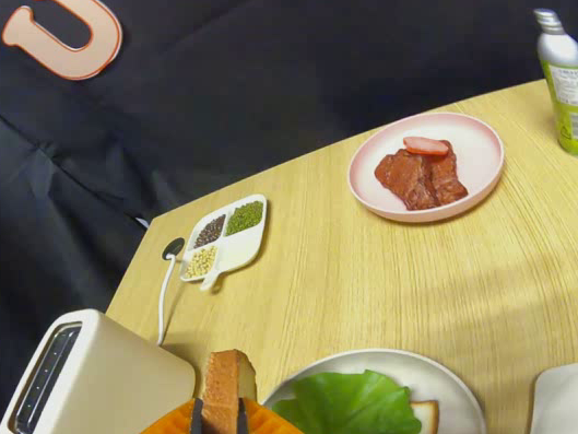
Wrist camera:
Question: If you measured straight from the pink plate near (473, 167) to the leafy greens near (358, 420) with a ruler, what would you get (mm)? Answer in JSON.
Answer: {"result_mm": 347}

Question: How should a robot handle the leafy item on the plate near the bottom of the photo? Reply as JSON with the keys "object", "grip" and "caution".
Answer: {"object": "green leaf", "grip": "light pinch", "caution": "avoid tearing or crushing it"}

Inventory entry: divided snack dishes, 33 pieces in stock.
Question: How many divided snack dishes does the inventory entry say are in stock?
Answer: The entry says 33 pieces are in stock.

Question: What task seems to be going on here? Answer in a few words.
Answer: Making a sandwich

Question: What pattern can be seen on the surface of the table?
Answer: The table has a light wood-grain pattern.

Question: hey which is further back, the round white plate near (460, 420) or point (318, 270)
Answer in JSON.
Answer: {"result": "point (318, 270)"}

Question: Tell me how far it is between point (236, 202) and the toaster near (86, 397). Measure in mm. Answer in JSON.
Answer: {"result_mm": 453}

